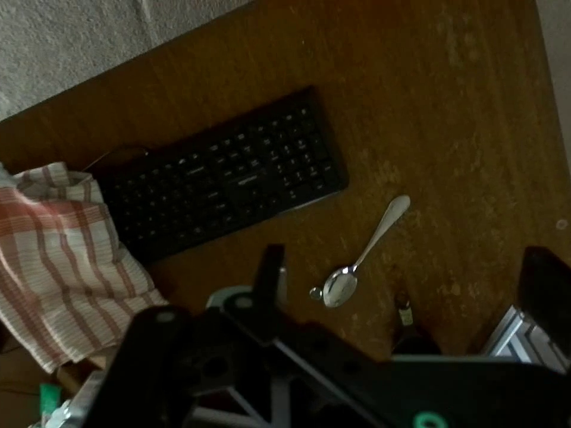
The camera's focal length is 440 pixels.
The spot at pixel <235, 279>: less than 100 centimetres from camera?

yep

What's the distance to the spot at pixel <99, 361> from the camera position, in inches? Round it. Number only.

28

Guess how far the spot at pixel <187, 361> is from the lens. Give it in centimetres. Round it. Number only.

11

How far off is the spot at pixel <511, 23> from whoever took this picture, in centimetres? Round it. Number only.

48

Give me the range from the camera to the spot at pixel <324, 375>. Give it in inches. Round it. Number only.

3

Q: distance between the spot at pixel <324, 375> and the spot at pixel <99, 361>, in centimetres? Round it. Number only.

72

